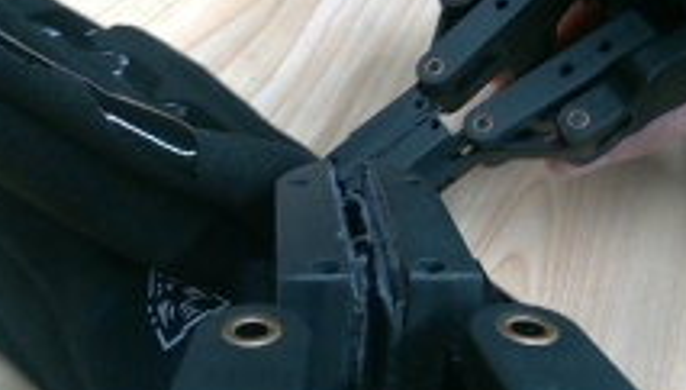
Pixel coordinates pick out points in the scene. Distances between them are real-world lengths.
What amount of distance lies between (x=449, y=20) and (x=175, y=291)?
0.109 m

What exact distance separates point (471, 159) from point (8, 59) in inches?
4.52

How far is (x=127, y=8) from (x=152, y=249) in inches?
5.34

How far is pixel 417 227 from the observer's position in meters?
0.097

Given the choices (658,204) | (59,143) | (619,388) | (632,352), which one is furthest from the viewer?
(658,204)

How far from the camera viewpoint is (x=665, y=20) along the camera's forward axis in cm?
17.0

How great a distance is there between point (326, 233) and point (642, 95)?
10.4 centimetres

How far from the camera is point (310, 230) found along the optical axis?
96mm

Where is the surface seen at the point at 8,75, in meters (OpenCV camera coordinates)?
(-0.051, -0.018, 0.103)

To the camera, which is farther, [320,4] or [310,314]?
[320,4]

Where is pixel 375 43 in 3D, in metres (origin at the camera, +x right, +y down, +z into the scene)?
(0.012, -0.060, 0.283)

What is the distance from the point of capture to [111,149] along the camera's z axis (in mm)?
116

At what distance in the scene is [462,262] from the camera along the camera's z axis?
88 mm

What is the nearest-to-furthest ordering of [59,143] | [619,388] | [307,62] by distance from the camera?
[619,388]
[59,143]
[307,62]

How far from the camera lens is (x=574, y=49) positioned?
17.3cm

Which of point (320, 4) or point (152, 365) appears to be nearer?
point (152, 365)

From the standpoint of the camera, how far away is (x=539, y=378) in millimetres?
68

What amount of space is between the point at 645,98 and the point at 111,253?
12.4 cm

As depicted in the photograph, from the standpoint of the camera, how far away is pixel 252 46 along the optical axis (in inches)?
9.86

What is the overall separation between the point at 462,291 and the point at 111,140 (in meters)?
0.064

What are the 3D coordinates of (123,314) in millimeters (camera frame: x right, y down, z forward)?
(-44, 24, 135)

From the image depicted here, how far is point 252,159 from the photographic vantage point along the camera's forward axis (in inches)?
5.24

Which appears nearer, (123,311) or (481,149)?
(123,311)
